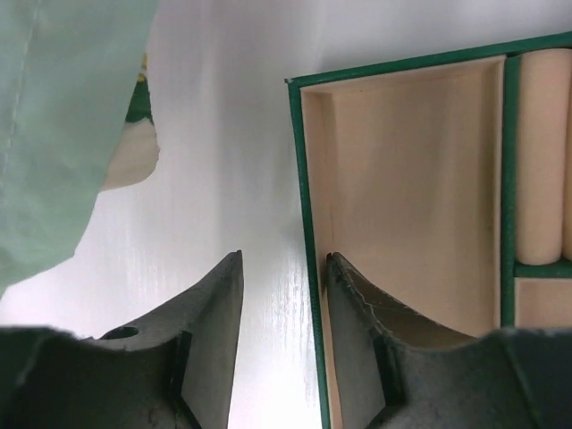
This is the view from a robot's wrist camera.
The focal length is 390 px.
<question>Exercise: find the lateral displacement from the fingertips to the green box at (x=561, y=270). Answer in cm. Number only. Use signs: + is left.</question>
<answer>-8</answer>
<question>How far from the camera would you say the green box is? Answer in cm. Number only.</question>
<answer>12</answer>
